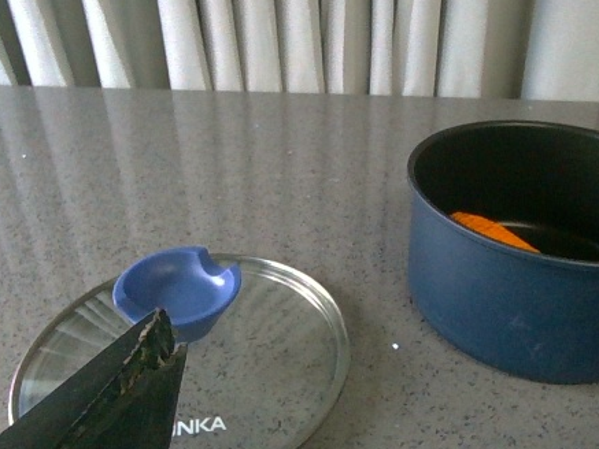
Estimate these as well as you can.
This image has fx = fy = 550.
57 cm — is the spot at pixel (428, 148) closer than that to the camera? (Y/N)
Y.
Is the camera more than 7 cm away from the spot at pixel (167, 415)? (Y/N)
Y.
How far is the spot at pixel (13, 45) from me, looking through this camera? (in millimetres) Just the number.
716
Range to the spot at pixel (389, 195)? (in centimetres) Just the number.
46.1
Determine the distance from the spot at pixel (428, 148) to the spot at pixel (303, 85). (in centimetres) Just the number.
37.8
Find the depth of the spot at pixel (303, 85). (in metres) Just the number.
0.688
